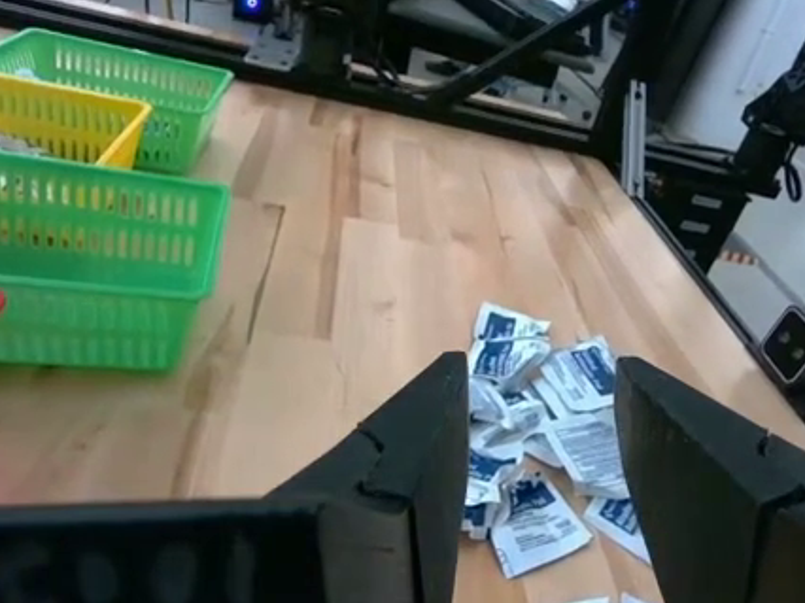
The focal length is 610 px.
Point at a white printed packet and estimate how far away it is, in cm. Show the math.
Position in the image: (539, 534)
Endpoints: (513, 486), (551, 562)
Span in the image = sqrt((551 - 513)**2 + (562 - 486)**2) = 85 px
Physical span ~ 3.9 cm
Depth = focal length * physical span / span in the image = 610 * 3.9 / 85 = 28.0 cm
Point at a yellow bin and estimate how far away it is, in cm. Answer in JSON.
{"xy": [82, 123], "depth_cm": 43.4}
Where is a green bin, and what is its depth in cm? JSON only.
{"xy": [91, 239], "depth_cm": 35.4}
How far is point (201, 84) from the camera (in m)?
0.54
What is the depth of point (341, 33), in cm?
69.5
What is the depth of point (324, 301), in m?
0.40
